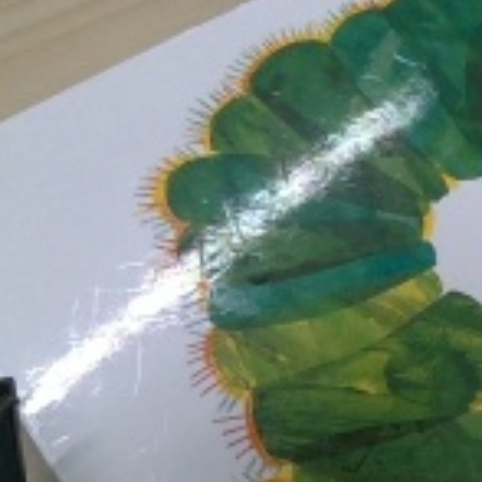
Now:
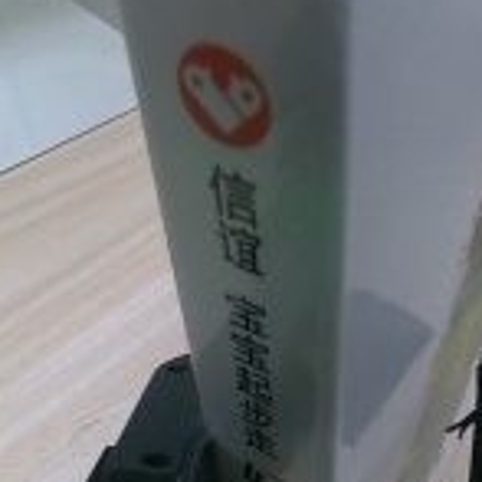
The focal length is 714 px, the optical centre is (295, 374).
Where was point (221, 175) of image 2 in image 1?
moved
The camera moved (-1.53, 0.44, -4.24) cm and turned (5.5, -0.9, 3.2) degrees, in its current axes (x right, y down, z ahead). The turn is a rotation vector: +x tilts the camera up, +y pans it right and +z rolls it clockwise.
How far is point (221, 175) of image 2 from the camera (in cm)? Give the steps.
Match in image 1: it moved, so can't triangulate
Depth by eye ≈ 5.1 cm
